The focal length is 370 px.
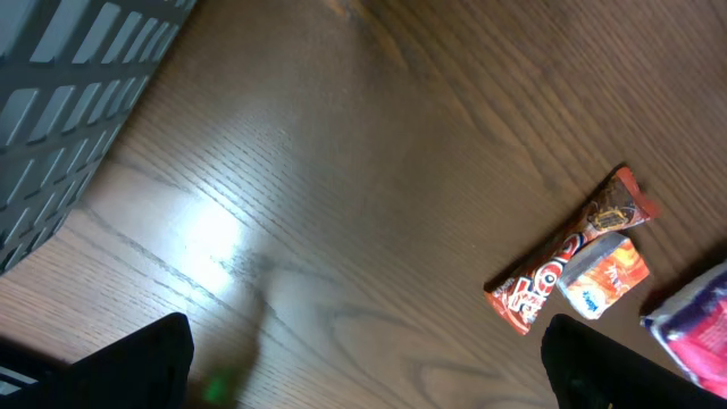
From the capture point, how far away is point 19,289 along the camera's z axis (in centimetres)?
30.4

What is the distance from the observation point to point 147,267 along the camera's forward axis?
0.312 metres

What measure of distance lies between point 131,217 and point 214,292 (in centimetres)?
9.3

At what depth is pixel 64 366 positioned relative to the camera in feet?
1.086

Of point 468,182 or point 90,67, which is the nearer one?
point 90,67

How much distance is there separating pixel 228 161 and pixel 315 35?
11.8 cm

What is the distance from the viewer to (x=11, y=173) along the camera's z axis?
15.5 cm

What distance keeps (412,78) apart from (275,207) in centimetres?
15.4

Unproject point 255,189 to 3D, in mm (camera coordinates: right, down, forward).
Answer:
(-91, -13, 304)

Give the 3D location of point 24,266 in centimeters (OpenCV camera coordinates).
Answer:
(-27.9, 5.0, 29.8)

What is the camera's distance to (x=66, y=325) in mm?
319

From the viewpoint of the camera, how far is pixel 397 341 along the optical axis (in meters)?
0.369

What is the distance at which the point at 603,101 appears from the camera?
32.1 centimetres

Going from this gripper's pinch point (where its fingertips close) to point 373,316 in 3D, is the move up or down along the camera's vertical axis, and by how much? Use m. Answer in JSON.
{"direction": "down", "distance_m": 0.074}

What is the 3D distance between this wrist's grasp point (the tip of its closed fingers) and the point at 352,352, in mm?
294

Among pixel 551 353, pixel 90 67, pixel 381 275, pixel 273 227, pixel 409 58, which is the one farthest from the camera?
pixel 381 275

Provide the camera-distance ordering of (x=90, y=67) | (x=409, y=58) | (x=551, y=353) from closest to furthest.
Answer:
(x=551, y=353)
(x=90, y=67)
(x=409, y=58)

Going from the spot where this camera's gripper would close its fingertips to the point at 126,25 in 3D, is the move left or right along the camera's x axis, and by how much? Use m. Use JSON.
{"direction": "left", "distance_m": 0.113}

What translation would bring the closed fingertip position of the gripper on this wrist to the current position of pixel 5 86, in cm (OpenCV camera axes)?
(-11.7, -7.2, 2.4)

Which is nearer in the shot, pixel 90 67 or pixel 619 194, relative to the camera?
pixel 90 67

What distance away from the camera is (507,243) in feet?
1.153

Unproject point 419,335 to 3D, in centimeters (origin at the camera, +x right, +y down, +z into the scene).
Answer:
(5.4, 13.1, 37.1)

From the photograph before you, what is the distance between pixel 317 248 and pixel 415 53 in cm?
18.1

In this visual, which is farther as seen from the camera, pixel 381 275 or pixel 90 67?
pixel 381 275

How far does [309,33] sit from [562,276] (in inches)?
11.90

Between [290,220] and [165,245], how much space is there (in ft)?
0.349

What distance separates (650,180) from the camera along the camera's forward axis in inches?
13.83
